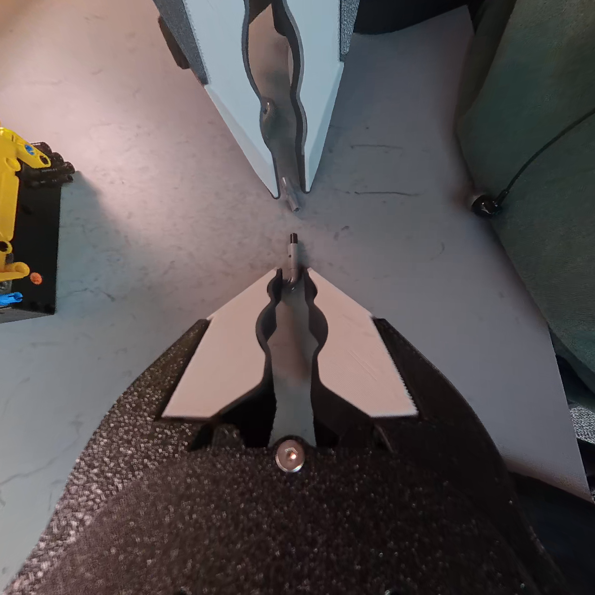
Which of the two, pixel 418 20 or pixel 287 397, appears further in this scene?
pixel 418 20

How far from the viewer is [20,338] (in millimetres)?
151

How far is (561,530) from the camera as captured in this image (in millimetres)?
113

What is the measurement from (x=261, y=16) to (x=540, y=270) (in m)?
0.274

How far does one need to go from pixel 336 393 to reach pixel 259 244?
11.7cm

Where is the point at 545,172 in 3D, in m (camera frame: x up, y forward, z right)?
(0.064, 0.128, 0.128)

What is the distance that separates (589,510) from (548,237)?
13.5 cm

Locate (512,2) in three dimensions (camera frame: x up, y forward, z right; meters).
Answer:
(0.203, 0.172, 0.148)

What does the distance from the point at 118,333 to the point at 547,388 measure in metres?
0.252

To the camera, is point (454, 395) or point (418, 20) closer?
point (454, 395)

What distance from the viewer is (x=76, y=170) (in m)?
0.174

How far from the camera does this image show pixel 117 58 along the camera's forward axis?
19.4cm

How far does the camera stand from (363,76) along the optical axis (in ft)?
0.619

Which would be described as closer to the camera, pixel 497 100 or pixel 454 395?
pixel 454 395

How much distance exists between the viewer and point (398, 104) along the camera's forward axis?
0.183m

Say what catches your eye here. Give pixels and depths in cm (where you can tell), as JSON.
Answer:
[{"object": "pale table", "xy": [129, 161], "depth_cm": 17.6}, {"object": "black cable", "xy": [482, 206]}, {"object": "green upholstered seat", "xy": [547, 161], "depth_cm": 12.7}]

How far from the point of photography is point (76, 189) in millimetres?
171

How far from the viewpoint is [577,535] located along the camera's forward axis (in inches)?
4.42
